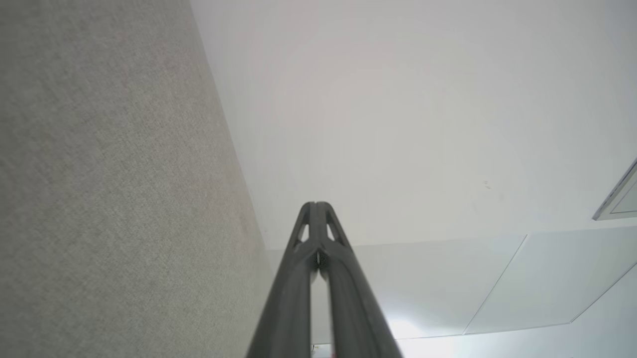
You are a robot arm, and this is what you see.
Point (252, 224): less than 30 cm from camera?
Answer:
nope
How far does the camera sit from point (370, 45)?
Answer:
approximately 45.9 cm
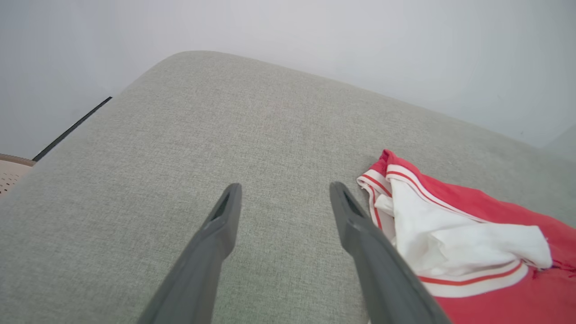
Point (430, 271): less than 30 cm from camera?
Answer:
yep
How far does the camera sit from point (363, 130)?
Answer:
approximately 30.0 cm
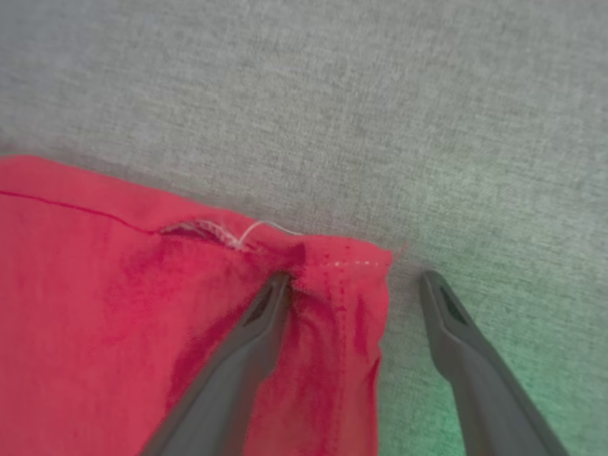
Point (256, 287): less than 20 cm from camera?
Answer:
yep
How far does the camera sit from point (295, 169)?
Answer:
approximately 9.9 cm
